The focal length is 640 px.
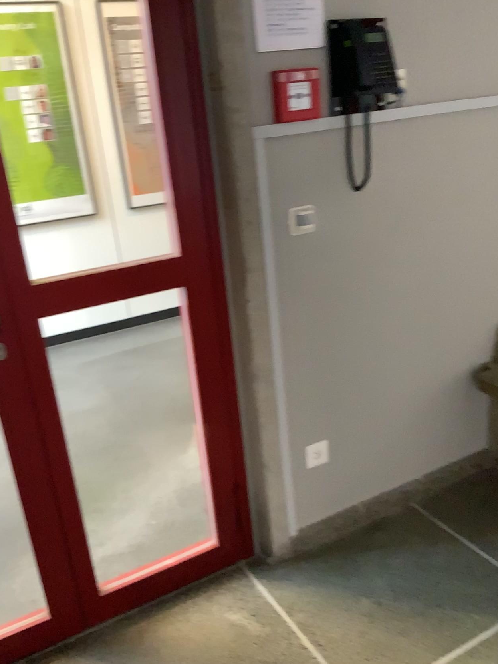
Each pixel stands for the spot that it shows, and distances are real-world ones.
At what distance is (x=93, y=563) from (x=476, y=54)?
215cm

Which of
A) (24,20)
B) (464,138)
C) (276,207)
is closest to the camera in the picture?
(276,207)

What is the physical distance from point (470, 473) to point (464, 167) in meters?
1.21

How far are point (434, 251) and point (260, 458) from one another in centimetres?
94

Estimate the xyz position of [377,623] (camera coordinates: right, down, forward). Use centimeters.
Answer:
(38, 87, 191)

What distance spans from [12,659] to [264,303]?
50.9 inches

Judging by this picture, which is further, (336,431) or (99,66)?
(99,66)

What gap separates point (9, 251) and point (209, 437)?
824 mm

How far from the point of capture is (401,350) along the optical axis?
2286 mm

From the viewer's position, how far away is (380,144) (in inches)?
79.0

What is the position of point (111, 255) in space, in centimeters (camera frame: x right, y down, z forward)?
(-94, -53, 441)

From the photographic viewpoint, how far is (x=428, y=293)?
2.27m

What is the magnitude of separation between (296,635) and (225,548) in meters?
0.40

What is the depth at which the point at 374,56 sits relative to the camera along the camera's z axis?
1.80 m

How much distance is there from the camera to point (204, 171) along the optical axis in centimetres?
179

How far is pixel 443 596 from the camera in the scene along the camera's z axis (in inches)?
78.0

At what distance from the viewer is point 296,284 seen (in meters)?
1.99

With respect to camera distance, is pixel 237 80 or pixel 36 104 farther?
pixel 36 104

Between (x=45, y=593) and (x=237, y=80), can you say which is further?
(x=45, y=593)

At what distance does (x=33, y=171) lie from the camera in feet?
13.5

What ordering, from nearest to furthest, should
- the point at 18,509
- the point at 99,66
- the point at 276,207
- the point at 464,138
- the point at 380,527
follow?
the point at 276,207, the point at 464,138, the point at 380,527, the point at 18,509, the point at 99,66

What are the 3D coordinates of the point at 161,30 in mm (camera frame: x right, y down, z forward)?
(-220, -765, 1633)

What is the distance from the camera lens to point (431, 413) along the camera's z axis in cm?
244
